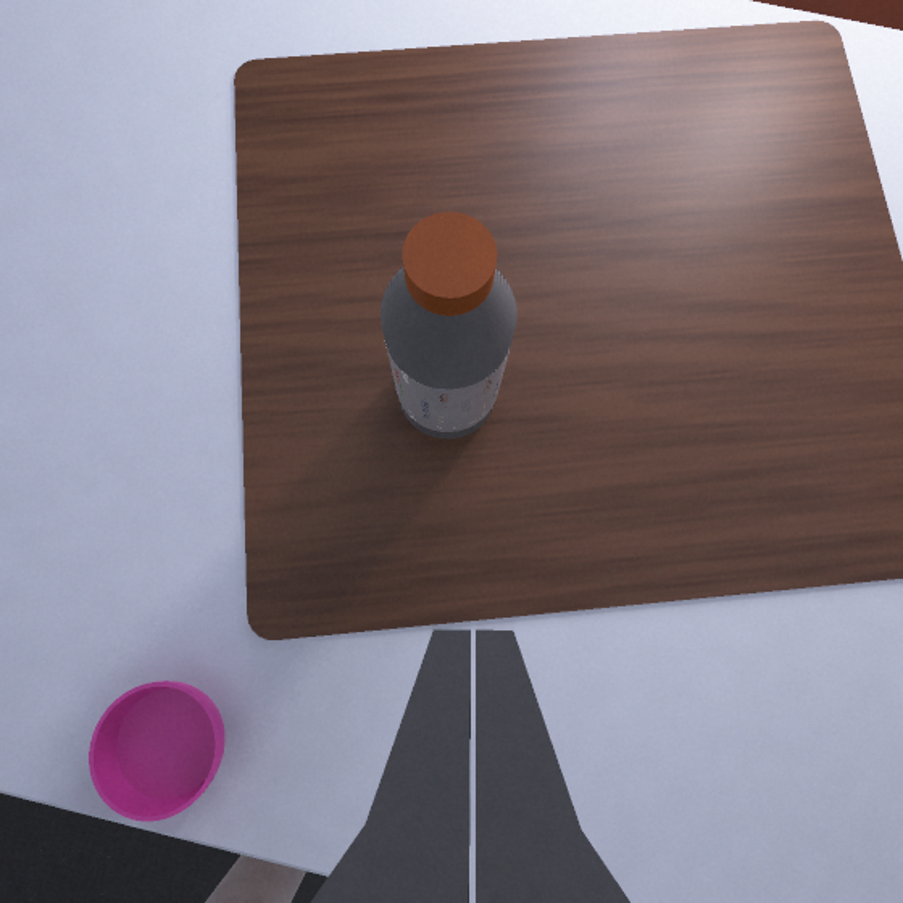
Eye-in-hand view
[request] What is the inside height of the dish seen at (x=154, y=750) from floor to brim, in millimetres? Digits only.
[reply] 15
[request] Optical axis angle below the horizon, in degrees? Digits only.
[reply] 78
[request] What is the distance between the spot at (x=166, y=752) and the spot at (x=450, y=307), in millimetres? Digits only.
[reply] 246
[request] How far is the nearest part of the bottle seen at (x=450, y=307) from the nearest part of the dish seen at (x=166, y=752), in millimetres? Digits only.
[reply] 161
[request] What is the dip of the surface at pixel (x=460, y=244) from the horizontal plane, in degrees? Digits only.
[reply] 0
